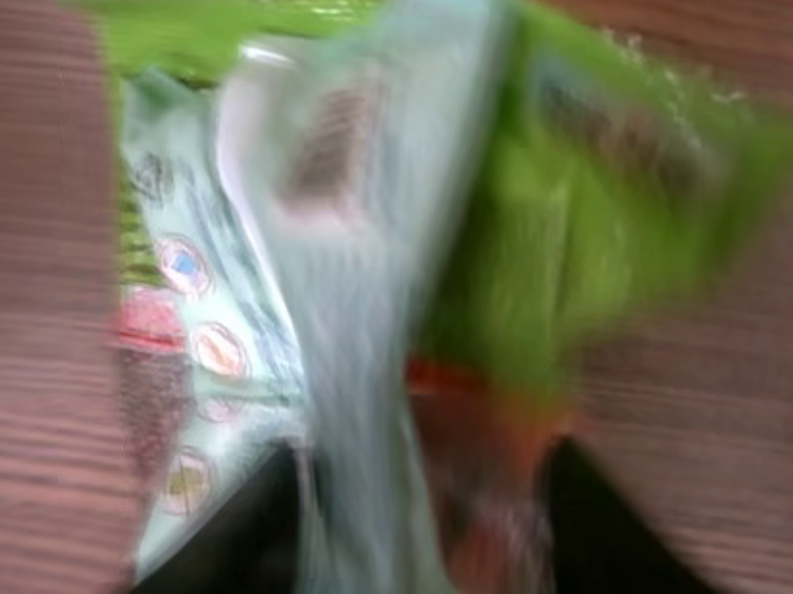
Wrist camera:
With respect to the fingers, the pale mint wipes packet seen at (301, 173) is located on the left.
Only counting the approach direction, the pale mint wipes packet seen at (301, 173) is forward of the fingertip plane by 5.1 cm.
